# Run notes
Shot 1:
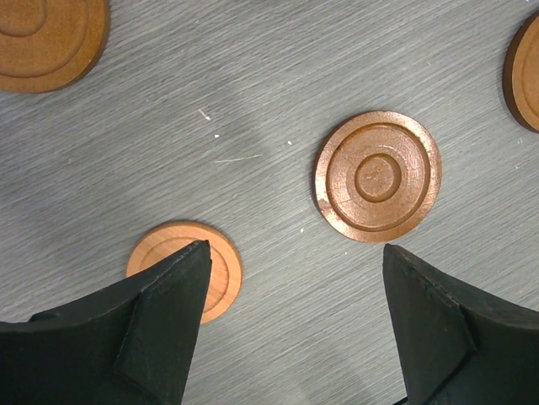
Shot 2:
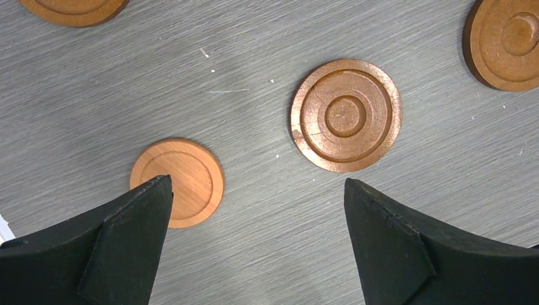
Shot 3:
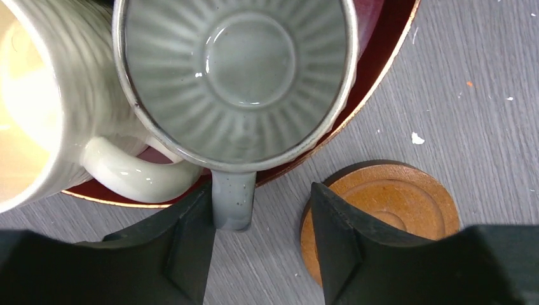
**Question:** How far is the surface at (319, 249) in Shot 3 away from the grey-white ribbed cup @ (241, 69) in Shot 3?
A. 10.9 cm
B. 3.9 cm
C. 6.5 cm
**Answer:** A

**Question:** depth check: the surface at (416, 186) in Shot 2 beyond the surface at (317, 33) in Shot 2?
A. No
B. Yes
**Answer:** B

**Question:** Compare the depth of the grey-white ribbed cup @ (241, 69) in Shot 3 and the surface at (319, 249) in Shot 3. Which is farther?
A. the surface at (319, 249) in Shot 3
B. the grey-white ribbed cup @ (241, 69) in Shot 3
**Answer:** B

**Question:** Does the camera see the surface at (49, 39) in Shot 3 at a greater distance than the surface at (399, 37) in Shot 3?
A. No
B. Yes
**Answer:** A

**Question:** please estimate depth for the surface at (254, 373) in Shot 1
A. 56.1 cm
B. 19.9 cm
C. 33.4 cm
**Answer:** C

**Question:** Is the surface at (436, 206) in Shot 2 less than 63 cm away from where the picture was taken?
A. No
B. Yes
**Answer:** B

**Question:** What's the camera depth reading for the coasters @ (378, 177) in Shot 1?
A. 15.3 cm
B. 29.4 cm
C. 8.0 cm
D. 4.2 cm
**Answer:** B

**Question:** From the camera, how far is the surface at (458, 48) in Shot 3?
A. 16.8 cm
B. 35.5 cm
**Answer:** A

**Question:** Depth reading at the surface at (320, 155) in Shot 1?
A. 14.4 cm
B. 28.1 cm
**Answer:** B

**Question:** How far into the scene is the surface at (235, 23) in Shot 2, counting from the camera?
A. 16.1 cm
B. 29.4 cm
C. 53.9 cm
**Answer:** B

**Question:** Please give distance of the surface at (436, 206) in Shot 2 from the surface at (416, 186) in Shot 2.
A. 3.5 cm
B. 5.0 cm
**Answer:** A

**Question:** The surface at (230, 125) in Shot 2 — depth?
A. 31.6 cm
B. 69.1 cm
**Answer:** A

